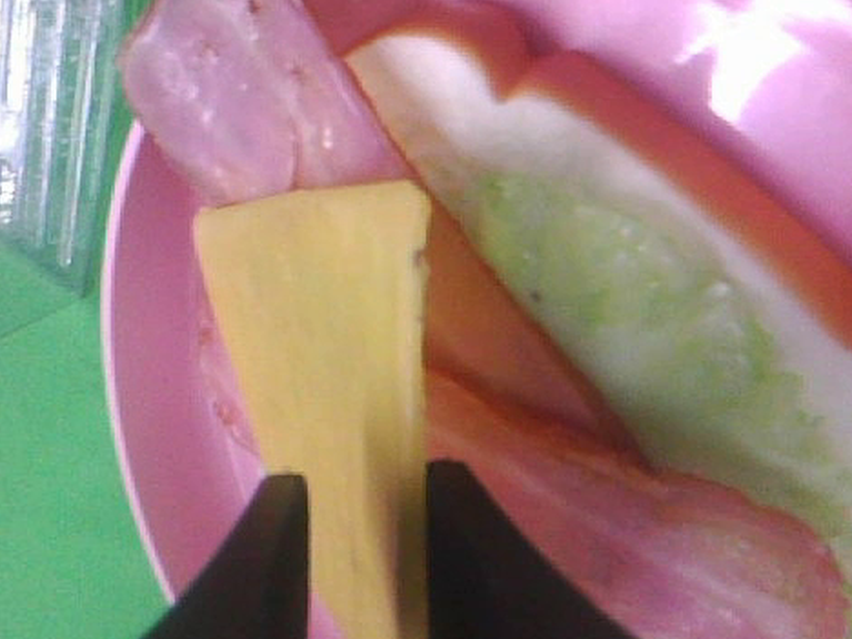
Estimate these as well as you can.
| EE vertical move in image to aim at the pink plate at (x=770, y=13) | Up. |
